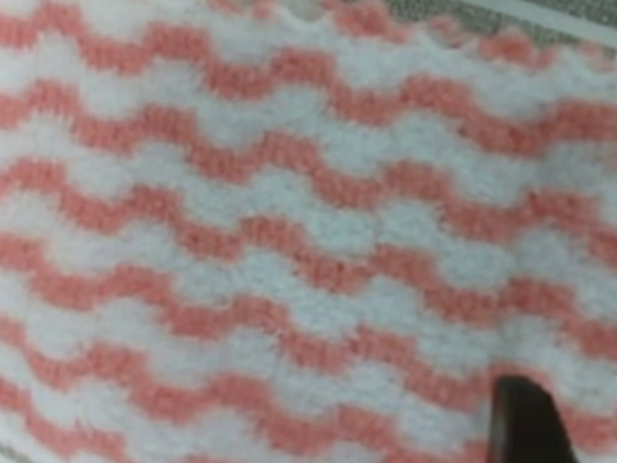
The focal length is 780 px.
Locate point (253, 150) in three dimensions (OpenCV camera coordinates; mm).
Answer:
(-10, -14, 136)

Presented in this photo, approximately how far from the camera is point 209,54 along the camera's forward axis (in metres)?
0.137

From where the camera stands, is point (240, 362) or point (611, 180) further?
point (240, 362)

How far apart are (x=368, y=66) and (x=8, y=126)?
0.070 metres

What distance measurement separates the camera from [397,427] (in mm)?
132

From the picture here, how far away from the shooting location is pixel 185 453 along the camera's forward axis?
13.8cm

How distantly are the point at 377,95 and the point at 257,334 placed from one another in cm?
4.7

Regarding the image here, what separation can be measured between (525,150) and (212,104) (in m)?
0.054

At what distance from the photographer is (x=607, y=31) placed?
0.382ft

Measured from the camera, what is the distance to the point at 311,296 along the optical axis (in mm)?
135

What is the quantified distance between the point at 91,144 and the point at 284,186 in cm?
3.7

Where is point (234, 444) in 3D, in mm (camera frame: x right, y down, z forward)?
(-13, 38, 138)

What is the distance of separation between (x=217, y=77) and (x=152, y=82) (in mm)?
12

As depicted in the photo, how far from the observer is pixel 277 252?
0.136 metres

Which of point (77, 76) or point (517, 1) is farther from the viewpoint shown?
point (77, 76)

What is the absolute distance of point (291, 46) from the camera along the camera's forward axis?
5.20 inches

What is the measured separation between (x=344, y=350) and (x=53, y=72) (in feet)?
0.239

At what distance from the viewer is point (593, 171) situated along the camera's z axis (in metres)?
0.119

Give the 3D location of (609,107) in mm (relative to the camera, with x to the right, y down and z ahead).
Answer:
(45, -19, 117)

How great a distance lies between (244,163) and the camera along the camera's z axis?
0.137 meters
